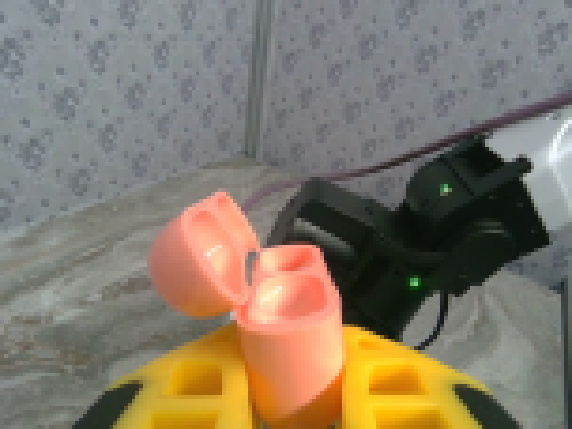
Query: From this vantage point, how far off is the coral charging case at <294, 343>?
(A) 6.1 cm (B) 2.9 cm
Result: (A)
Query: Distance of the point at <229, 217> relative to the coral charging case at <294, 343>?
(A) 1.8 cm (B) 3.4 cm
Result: (B)
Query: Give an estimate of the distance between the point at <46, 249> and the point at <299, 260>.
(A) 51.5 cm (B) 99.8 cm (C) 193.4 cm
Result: (A)
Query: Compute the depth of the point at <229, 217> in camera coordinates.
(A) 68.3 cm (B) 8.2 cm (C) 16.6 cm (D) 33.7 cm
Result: (B)
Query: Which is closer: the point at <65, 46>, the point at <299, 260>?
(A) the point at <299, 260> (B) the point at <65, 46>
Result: (A)
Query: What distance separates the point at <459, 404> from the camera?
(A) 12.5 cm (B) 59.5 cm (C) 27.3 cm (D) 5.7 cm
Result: (D)
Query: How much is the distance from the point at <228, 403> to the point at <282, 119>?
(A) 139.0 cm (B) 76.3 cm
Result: (B)
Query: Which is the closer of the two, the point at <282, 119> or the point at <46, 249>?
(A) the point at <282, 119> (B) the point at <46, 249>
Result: (B)
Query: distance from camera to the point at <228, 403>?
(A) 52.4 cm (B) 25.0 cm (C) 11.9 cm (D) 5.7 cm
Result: (D)
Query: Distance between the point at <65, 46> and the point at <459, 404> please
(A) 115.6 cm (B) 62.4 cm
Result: (B)
